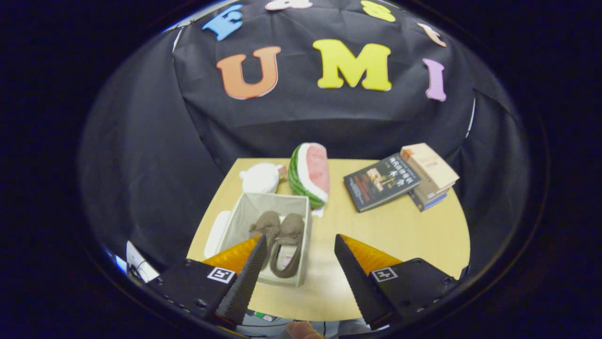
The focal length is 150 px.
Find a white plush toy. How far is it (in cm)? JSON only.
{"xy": [260, 178], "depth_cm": 54.6}
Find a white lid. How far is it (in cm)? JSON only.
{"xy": [217, 232], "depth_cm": 45.8}
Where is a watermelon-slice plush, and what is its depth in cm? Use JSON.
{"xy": [311, 173], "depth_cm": 51.0}
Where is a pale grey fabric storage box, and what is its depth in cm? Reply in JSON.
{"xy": [264, 206], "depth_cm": 45.6}
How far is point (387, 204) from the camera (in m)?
0.52
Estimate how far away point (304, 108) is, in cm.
65.8
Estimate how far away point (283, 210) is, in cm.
45.8
